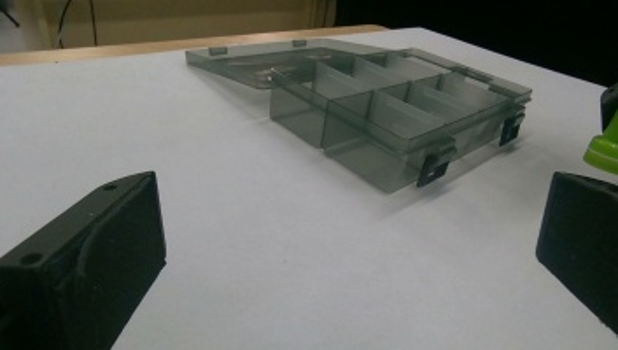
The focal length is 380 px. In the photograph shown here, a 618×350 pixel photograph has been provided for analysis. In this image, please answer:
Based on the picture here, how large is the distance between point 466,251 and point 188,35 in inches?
64.87

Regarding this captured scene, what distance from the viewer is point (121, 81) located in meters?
0.336

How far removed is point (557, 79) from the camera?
53.2 centimetres

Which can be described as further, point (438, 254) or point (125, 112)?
point (125, 112)

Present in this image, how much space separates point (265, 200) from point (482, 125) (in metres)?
0.175

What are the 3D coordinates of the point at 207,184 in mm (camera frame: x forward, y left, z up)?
(228, 61, -6)

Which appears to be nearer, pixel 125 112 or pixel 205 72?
pixel 125 112

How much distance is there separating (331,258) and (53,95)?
0.851 feet

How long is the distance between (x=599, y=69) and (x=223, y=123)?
37.55 inches

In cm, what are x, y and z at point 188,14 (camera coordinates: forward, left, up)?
(156.7, 49.8, 66.0)

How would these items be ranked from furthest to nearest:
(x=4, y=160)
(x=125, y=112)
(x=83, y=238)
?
(x=125, y=112), (x=4, y=160), (x=83, y=238)

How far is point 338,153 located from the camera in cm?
26.4

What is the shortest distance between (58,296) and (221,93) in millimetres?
298

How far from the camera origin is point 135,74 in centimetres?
35.2

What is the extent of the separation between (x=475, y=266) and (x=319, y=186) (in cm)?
10.1

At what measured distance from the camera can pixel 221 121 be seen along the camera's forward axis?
0.297m

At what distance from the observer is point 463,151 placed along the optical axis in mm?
293

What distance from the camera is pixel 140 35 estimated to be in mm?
1493

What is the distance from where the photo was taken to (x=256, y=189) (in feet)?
0.756

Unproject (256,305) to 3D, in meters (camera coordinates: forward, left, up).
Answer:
(0.162, 0.023, -0.056)

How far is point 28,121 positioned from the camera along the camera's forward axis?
260 mm

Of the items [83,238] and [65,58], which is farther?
[65,58]

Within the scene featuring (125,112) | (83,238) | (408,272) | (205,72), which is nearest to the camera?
(83,238)
